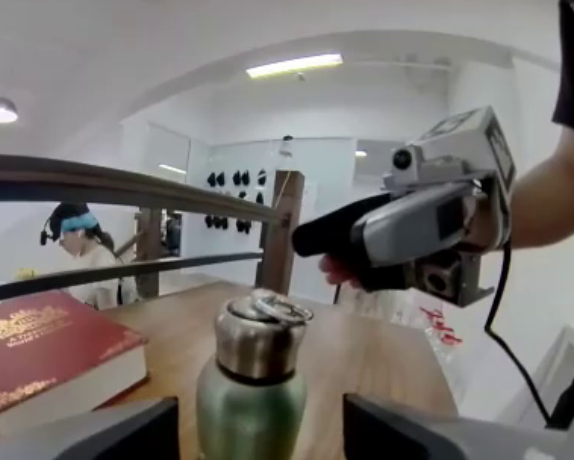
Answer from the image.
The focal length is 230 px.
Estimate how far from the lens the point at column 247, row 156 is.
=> 377.6 centimeters.
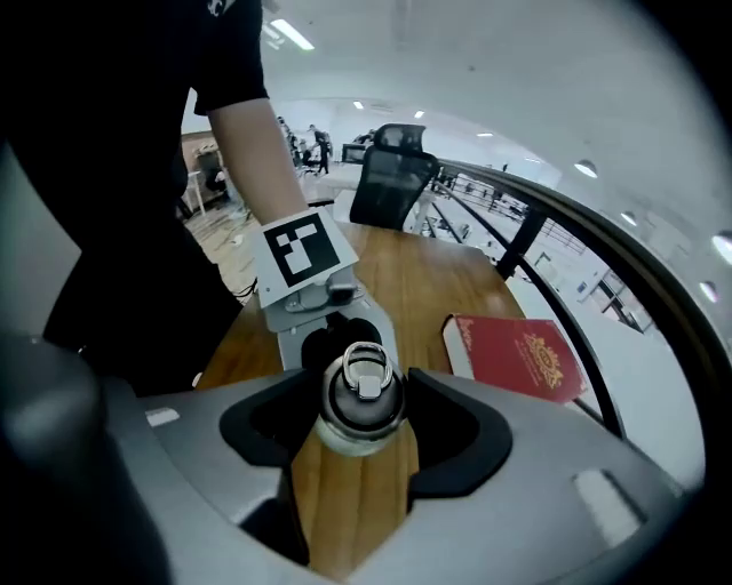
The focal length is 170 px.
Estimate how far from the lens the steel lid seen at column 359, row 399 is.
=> 7.9 centimeters.
